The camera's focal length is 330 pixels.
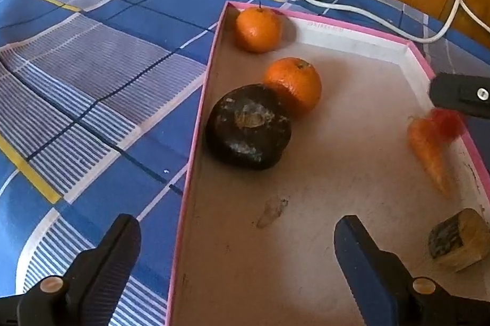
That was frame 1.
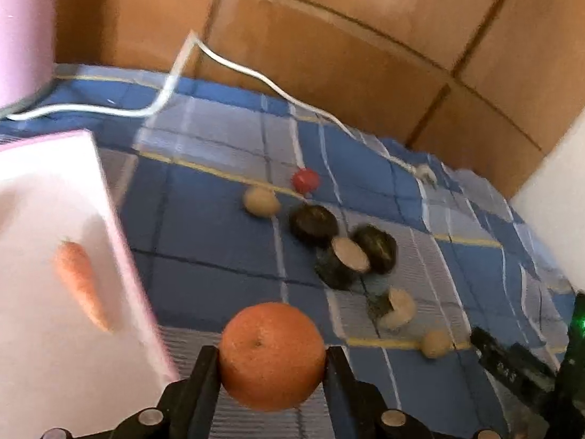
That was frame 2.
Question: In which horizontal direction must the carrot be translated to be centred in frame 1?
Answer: Left

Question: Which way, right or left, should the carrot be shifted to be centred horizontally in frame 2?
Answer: Right

